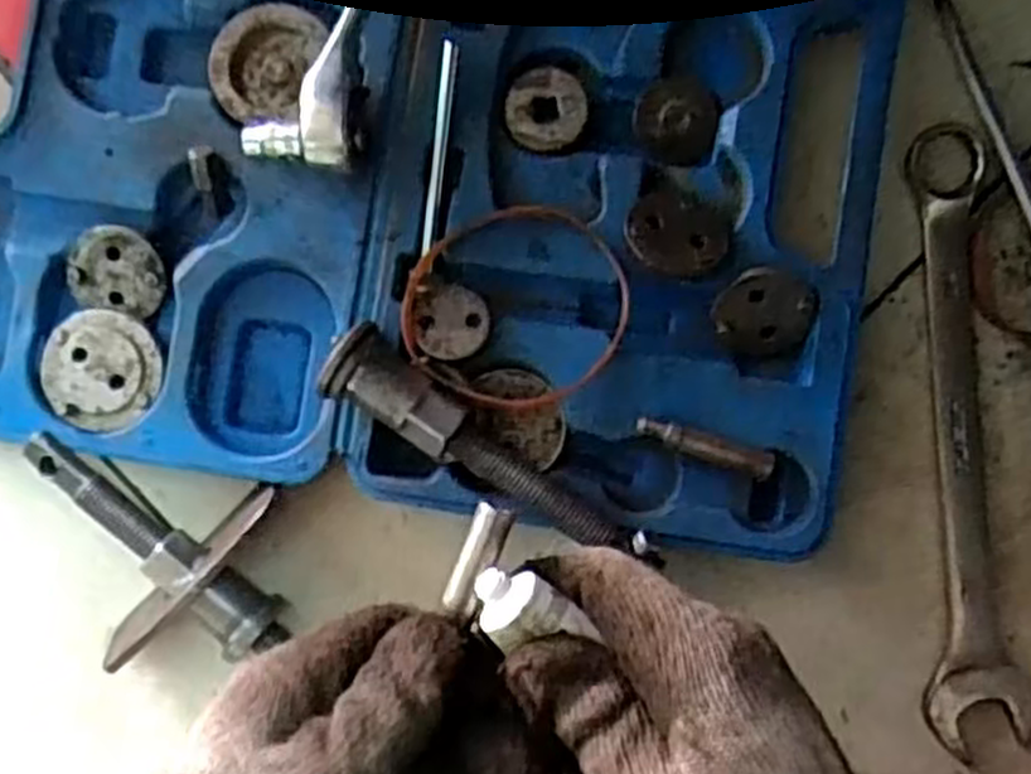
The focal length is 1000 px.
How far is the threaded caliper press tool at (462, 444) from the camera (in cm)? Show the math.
Opposite edges: (323, 362), (664, 563)
Real span parallel to the image plane ≈ 15.7 cm
Span in the image = √((664 − 323)² + (563 − 362)²) = 396 px
Distance = focal length × real span / span in the image = 1000 × 15.7 / 396 = 39.6 cm
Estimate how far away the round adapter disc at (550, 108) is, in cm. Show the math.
Opposite edges: (546, 64), (546, 153)
Real span parallel to the image plane ≈ 3.7 cm
Span in the image = 153 − 64 = 89 px
Distance = focal length × real span / span in the image = 1000 × 3.7 / 89 = 41.6 cm
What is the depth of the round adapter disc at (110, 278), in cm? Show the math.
Opposite edges: (65, 272), (166, 272)
Real span parallel to the image plane ≈ 4.2 cm
Span in the image = 166 − 65 = 101 px
Distance = focal length × real span / span in the image = 1000 × 4.2 / 101 = 41.6 cm
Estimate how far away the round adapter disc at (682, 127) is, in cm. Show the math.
Opposite edges: (676, 75), (677, 167)
Real span parallel to the image plane ≈ 3.8 cm
Span in the image = √((677 − 676)² + (167 − 75)²) = 92 px
Distance = focal length × real span / span in the image = 1000 × 3.8 / 92 = 41.3 cm
